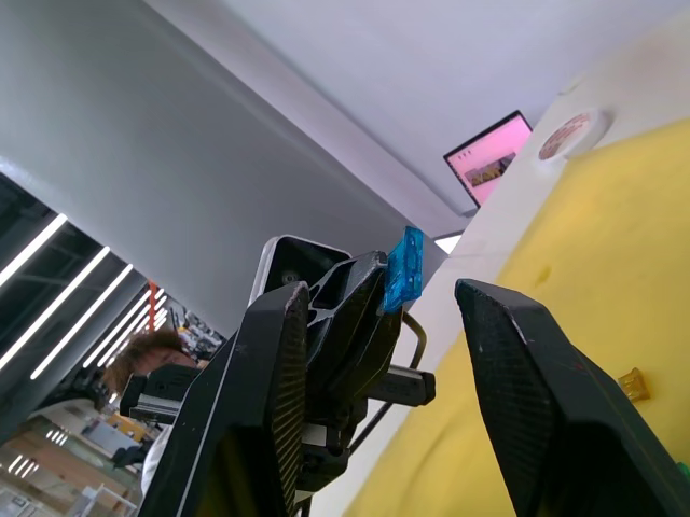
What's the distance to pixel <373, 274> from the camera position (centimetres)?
10.5
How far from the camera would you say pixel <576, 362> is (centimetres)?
6.5
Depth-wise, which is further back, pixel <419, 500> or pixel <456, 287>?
pixel <419, 500>
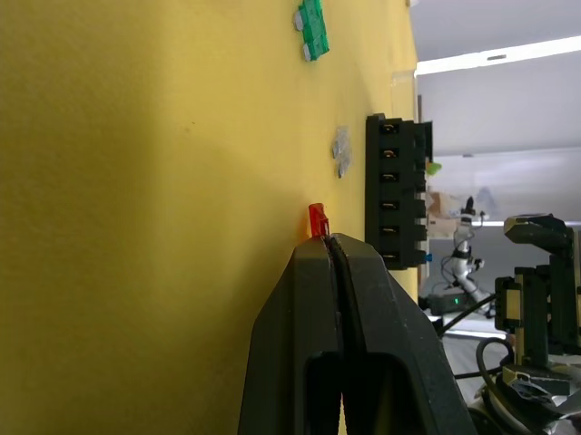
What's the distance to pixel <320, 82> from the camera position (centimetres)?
13.2
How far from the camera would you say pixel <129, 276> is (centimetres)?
5.4
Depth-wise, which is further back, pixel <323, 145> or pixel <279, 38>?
pixel <323, 145>
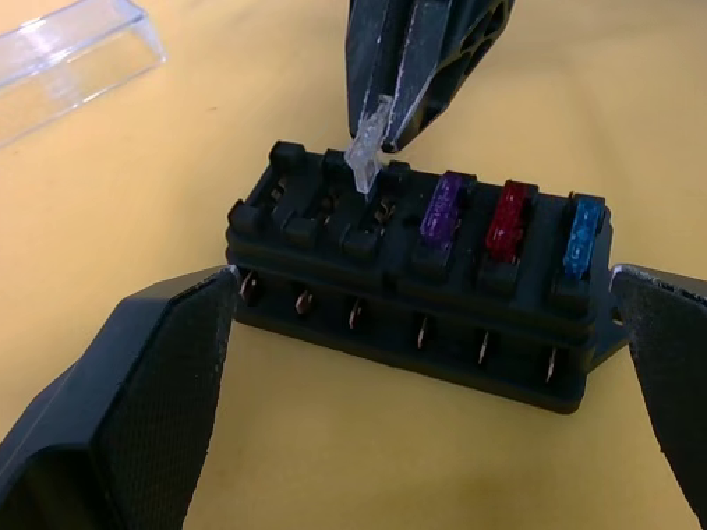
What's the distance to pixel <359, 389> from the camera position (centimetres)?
13.3
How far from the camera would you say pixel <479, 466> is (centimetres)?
11.8
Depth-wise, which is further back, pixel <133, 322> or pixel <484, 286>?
pixel <484, 286>
